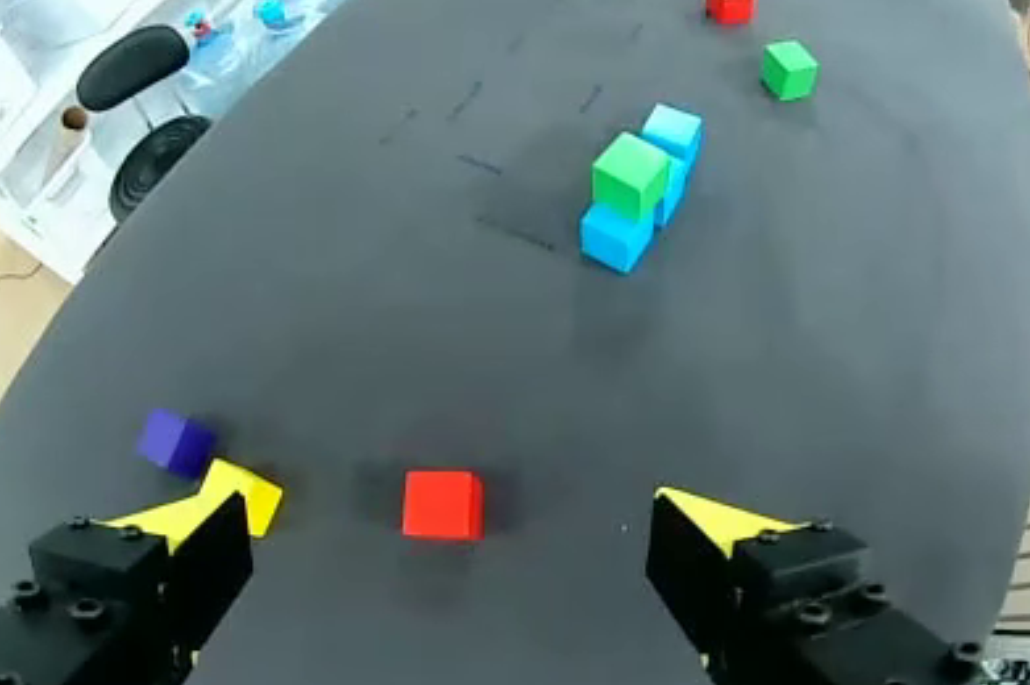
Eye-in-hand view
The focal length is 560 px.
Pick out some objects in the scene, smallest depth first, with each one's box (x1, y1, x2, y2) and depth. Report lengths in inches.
red cube: [403, 472, 482, 540]; 9.1 in
green cube: [593, 132, 672, 221]; 10.0 in
yellow cube: [198, 458, 282, 537]; 10.5 in
purple cube: [137, 408, 216, 480]; 10.9 in
blue cube: [580, 203, 656, 274]; 11.1 in
blue cube: [640, 105, 703, 166]; 11.7 in
green cube: [761, 40, 819, 103]; 12.0 in
black stool: [76, 24, 211, 224]; 39.0 in

